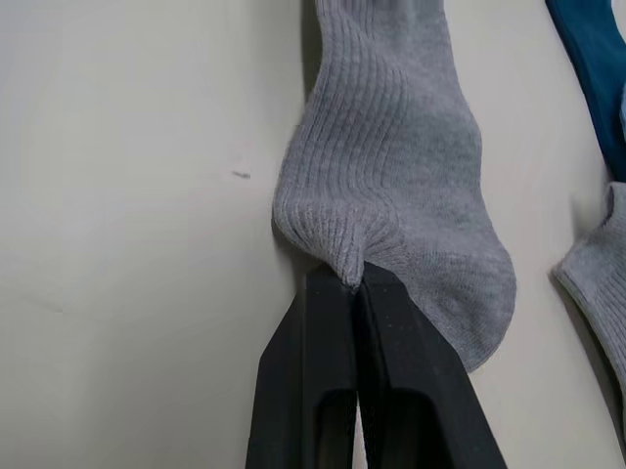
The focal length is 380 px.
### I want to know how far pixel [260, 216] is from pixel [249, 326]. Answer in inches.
Measured point to point, pixel [260, 216] and pixel [249, 326] are 1.1 in apart.

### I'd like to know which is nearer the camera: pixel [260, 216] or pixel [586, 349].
In this photo, of pixel [260, 216] and pixel [586, 349], the one closer to the camera is pixel [260, 216].

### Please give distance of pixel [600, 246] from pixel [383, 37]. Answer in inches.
The estimated distance from pixel [383, 37] to pixel [600, 246] is 5.6 in.

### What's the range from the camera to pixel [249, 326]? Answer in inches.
Pixel [249, 326] lies at roughly 3.7 in from the camera.

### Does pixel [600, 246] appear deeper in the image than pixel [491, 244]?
Yes.

